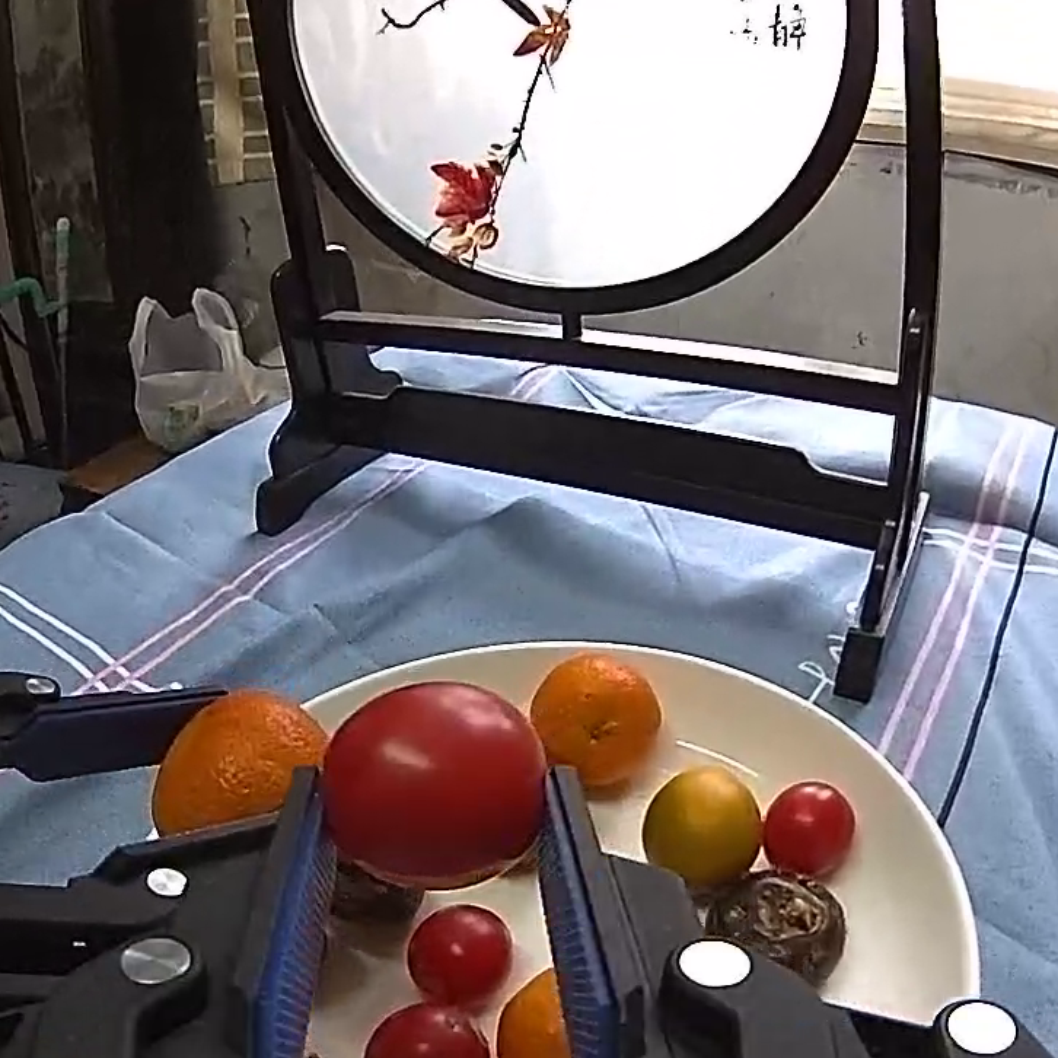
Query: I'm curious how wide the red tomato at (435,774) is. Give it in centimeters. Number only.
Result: 3.0
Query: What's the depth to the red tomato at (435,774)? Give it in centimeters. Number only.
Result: 11.3
